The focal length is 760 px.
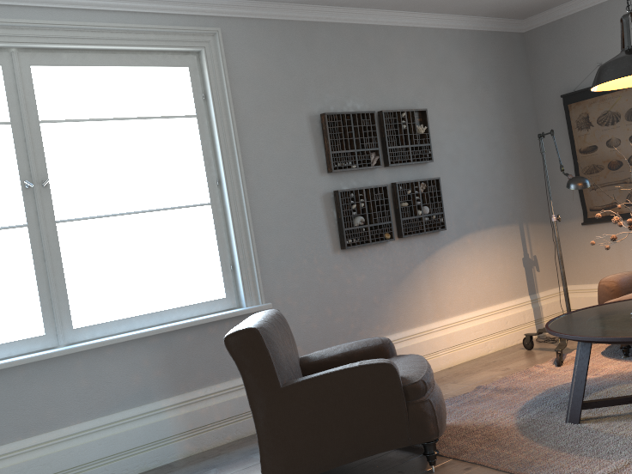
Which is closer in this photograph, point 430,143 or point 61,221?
point 61,221

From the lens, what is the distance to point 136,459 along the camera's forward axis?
14.0 feet

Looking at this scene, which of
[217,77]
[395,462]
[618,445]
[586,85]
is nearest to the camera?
[618,445]

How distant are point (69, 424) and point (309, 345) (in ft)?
5.36

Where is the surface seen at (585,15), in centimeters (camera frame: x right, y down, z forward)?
(224, -184, 628)

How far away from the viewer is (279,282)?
500 cm

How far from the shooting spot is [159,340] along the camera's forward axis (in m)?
4.47

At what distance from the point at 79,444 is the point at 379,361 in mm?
1782

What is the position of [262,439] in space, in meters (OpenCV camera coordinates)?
(-0.24, 0.92, 3.46)

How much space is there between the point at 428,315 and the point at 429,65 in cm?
198

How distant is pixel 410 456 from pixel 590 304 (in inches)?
134

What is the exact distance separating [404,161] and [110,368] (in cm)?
266

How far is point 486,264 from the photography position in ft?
20.3

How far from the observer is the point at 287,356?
146 inches

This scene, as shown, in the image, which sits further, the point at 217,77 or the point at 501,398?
the point at 217,77

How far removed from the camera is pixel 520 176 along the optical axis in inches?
259

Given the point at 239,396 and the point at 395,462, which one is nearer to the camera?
the point at 395,462

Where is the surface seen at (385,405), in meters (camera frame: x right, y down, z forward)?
(0.31, 0.75, 3.40)

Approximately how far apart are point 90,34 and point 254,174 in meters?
1.30

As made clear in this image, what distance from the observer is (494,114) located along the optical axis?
643 centimetres

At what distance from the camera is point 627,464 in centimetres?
312

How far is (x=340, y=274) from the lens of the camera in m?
5.30

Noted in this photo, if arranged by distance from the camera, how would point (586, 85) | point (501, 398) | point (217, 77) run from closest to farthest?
point (501, 398), point (217, 77), point (586, 85)
